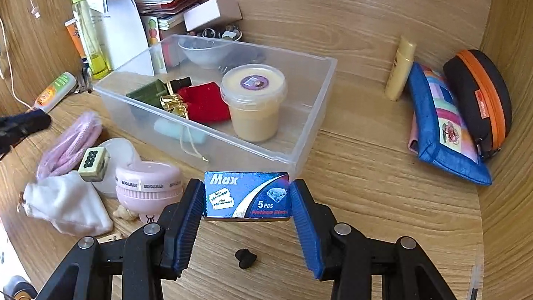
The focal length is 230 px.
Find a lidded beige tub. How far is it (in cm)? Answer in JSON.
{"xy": [254, 105], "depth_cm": 21.0}
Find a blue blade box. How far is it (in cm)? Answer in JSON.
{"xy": [247, 195], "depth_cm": 11.3}
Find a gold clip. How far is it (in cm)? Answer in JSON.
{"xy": [173, 104], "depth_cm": 26.9}
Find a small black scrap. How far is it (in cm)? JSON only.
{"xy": [246, 258], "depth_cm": 16.4}
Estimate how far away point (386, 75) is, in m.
0.33
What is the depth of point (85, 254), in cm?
5.5
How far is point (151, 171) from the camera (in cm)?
17.0
